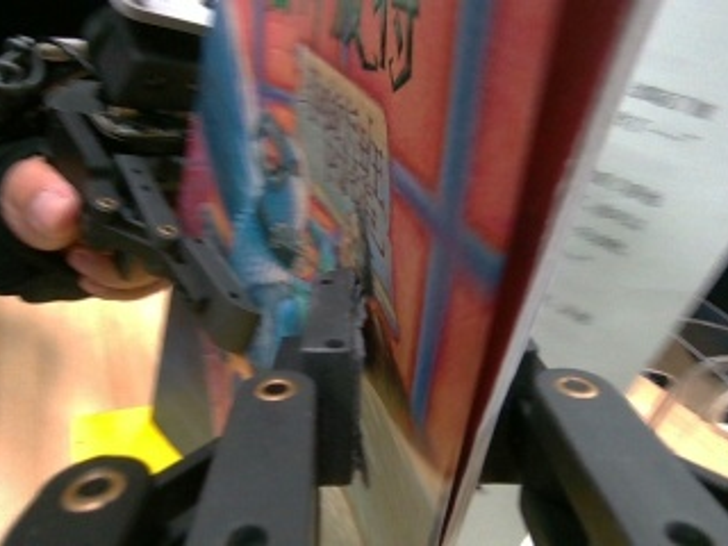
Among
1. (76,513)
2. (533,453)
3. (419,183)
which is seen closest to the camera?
(76,513)

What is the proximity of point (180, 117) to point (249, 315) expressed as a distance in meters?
0.103

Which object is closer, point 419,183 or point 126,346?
point 419,183

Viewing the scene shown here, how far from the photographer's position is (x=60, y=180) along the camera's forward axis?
0.202 metres

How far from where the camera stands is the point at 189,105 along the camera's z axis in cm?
21.1

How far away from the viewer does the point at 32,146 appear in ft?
0.793

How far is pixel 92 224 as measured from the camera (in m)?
0.184

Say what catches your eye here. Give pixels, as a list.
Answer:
- red cover [353,149]

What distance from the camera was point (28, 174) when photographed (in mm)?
207

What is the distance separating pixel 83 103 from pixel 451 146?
0.586 feet

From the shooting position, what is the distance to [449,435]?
0.095m

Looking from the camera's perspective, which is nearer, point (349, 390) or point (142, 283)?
point (349, 390)

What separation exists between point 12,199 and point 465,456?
226mm

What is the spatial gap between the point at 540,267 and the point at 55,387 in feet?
1.101

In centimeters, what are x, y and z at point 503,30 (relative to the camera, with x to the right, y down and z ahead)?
(2.1, -3.6, 7.3)

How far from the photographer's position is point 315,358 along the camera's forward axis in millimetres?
74

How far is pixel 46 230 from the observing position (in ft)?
0.671

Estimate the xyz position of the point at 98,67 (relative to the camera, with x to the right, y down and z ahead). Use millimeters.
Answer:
(-108, -84, 198)
